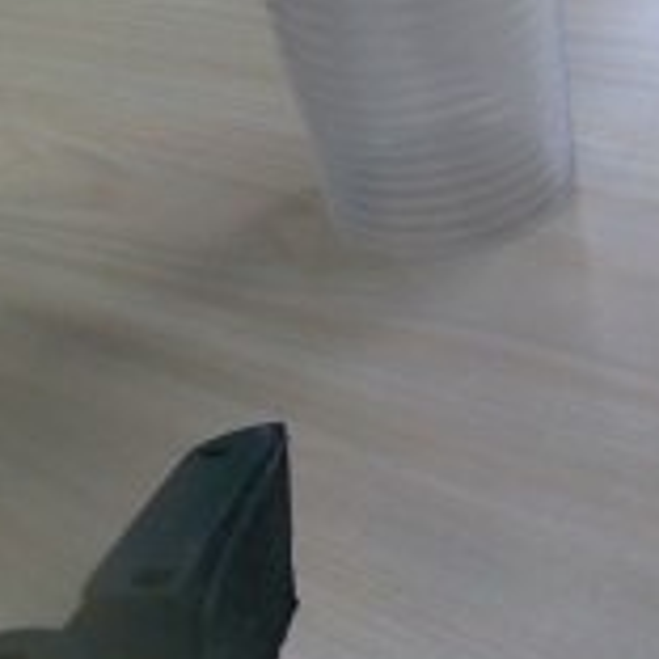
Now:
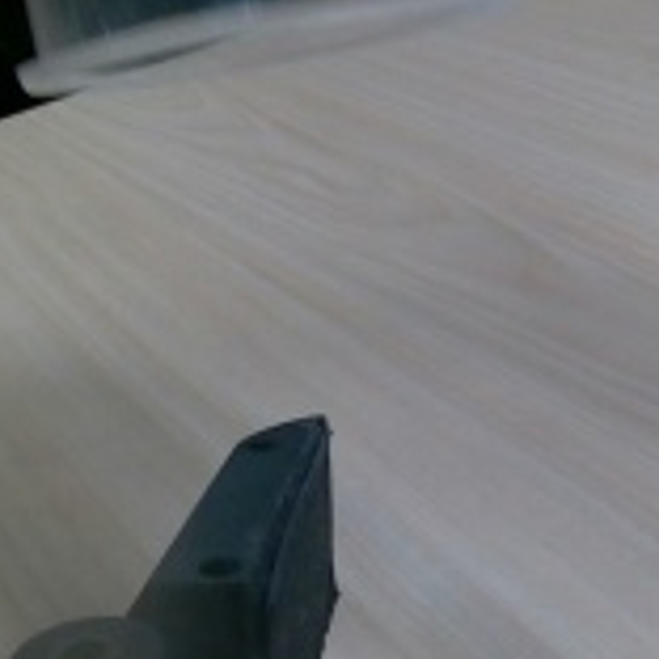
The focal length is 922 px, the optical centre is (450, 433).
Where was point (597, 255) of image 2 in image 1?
[173, 160]
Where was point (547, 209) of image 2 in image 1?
[129, 128]
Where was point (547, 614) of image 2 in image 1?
[108, 478]
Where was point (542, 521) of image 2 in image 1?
[108, 403]
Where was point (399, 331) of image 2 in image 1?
out of view
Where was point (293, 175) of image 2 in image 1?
out of view
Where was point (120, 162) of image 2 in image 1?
out of view
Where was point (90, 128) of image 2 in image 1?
out of view
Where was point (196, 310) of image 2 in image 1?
out of view
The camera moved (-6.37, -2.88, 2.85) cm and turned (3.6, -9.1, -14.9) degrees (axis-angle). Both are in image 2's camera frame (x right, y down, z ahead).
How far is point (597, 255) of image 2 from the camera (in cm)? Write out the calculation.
Same point in image 1: (173, 160)
Lens distortion: small
Without the rotation = (173, 160) rotated by (-3.6, 9.1, 14.9) degrees = (396, 188)
Disparity in x = 396 − 597 = -201 px
Pixels from centre = 396 − 450 = -54 px
Depth = (focal length × move right − pixels from centre × move ahead) / disparity = (922 × (-6.37) − (-54) × 2.85) / (-201) = (-5873.14 − (-153.9)) / (-201) = -5719.24 / (-201) = 28.5 cm
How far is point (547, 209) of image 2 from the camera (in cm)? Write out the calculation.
Same point in image 1: (129, 128)
Lens distortion: small
Without the rotation = (129, 128) rotated by (-3.6, 9.1, 14.9) degrees = (365, 150)
Disparity in x = 365 − 547 = -182 px
Pixels from centre = 365 − 450 = -85 px
Depth = (focal length × move right − pixels from centre × move ahead) / disparity = (922 × (-6.37) − (-85) × 2.85) / (-182) = (-5873.14 − (-242.25)) / (-182) = -5630.89 / (-182) = 30.9 cm
